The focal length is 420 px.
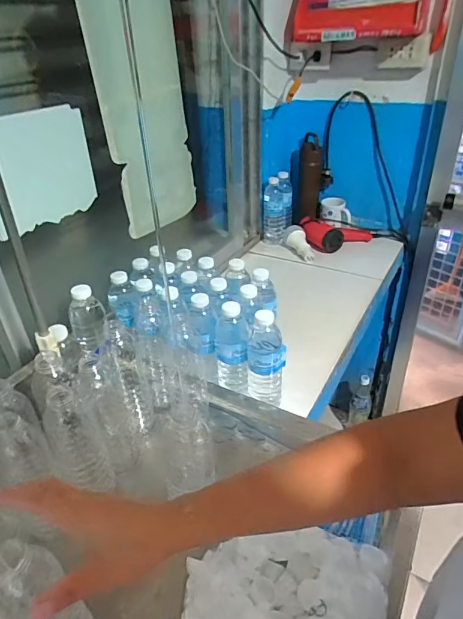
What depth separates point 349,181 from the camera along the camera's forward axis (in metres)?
1.359

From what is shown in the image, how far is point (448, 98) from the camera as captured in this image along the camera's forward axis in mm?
1090

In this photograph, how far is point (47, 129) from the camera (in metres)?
0.651

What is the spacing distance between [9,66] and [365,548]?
0.945 m

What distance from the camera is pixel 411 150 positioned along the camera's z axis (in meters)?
1.248

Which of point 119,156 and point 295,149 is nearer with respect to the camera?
point 119,156

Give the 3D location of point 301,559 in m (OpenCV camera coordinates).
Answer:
(0.085, 0.300, 0.502)

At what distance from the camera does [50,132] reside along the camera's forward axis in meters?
0.657

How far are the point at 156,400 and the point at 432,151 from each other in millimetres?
1054

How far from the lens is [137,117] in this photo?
33.53 inches

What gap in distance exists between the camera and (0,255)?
0.622 m

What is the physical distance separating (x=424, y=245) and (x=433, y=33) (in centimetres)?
55.6

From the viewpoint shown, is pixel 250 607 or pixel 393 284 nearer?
pixel 250 607

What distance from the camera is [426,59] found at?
106.2 centimetres

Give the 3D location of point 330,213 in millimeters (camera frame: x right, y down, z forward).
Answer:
(317, -306, 1343)

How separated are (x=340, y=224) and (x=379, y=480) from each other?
105.4 centimetres

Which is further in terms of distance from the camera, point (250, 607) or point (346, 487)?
point (250, 607)

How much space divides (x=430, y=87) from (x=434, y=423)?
1.061 m

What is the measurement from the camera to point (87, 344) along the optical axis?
75.1 centimetres

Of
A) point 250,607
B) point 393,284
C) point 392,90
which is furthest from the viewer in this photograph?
point 393,284

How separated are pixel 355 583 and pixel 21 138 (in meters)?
0.723

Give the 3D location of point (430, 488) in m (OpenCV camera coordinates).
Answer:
(0.173, 0.155, 0.362)

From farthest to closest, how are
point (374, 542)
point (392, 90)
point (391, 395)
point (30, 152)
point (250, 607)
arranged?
1. point (391, 395)
2. point (392, 90)
3. point (30, 152)
4. point (374, 542)
5. point (250, 607)
